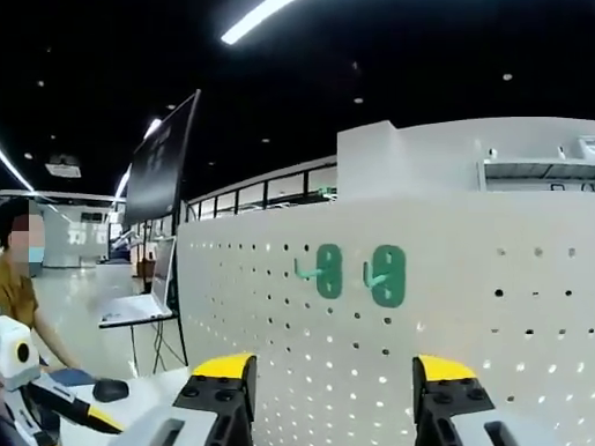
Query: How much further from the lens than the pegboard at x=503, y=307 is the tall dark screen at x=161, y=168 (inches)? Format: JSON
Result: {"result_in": 21.9}
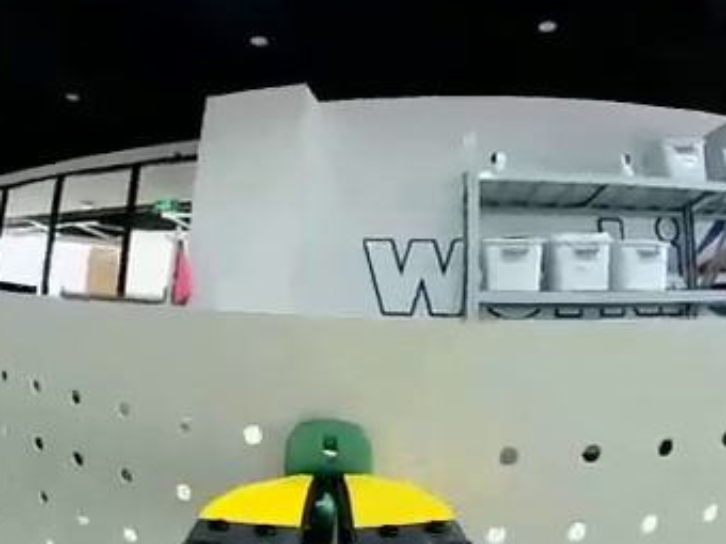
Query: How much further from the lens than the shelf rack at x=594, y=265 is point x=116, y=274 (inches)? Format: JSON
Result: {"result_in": 64.3}
